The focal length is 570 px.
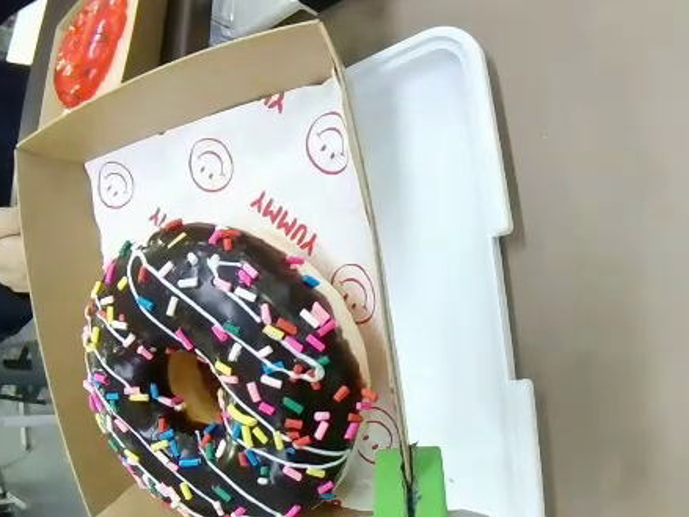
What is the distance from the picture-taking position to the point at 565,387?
1.261ft

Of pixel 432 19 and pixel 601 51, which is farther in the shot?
pixel 432 19

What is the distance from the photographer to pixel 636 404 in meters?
0.355

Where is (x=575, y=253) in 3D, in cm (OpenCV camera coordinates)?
(16.5, -0.5, 38.5)

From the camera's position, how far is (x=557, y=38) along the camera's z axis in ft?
1.293

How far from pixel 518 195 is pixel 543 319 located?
9.5cm

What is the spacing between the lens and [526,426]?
1.242 feet

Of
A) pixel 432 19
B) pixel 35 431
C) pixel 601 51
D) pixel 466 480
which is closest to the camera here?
pixel 601 51

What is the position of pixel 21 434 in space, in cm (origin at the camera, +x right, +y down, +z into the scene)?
(-187.0, 94.9, 277.4)

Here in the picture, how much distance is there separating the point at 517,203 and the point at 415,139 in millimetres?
98

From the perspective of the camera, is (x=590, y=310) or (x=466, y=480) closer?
(x=590, y=310)

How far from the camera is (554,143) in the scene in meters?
0.396

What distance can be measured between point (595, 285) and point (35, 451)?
10.310 feet

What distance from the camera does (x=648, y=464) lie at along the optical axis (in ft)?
1.138

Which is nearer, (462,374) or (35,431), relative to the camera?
(462,374)

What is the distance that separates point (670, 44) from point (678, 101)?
0.045 m

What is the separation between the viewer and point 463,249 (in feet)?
1.390

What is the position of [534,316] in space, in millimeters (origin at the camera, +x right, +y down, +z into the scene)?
(140, 42, 400)

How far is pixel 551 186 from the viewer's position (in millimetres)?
396

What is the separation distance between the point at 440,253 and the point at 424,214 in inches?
1.33

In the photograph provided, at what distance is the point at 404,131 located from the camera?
45.5 cm

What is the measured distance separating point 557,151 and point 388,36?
185mm

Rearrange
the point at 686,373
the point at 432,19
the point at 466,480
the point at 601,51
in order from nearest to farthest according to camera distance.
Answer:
the point at 686,373 → the point at 601,51 → the point at 466,480 → the point at 432,19
